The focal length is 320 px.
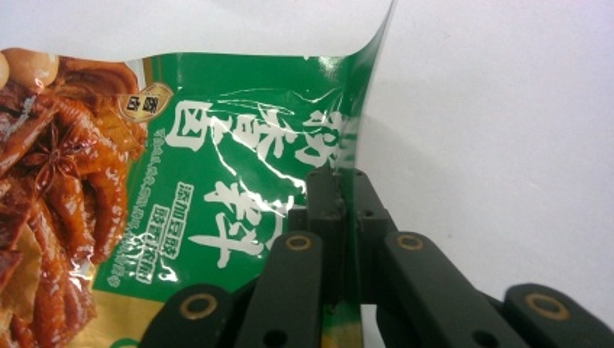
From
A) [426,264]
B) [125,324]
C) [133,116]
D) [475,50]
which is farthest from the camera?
[475,50]

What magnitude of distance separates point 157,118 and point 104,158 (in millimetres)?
27

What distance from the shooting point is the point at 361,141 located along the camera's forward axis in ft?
0.473

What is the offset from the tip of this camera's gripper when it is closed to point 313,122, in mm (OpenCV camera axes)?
(-6, -28, 20)

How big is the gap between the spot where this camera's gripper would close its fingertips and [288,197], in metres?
0.019

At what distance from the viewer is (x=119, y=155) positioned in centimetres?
13.1

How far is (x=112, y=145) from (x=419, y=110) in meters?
0.138

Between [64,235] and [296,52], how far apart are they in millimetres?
132

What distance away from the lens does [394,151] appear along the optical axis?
142mm

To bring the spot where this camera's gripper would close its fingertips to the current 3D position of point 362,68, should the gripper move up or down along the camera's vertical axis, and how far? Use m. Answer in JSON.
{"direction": "up", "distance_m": 0.048}

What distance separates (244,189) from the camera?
123 millimetres

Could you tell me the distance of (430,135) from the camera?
5.65 inches

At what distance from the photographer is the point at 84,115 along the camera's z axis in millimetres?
140

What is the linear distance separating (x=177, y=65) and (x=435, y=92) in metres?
0.122

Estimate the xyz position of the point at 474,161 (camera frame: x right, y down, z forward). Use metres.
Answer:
(0.074, -0.005, 0.138)

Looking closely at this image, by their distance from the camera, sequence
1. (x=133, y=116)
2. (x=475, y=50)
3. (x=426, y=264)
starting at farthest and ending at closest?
1. (x=475, y=50)
2. (x=133, y=116)
3. (x=426, y=264)

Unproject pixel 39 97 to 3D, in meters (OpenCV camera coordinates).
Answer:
(-0.127, -0.036, 0.149)

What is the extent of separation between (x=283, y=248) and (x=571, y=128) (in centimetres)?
14.7

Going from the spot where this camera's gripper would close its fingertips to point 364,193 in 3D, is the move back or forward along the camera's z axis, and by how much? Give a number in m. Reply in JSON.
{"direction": "back", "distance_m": 0.022}

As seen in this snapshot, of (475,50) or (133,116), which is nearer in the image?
(133,116)

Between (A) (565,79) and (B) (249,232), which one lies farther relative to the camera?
(A) (565,79)

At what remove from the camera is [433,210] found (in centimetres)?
13.2

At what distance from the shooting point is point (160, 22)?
7.07 inches

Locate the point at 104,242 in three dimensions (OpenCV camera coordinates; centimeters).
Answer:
(-7.7, 2.6, 11.9)

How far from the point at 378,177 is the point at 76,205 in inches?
4.93

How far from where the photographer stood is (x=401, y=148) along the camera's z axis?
14.2cm

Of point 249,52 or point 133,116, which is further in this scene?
point 249,52
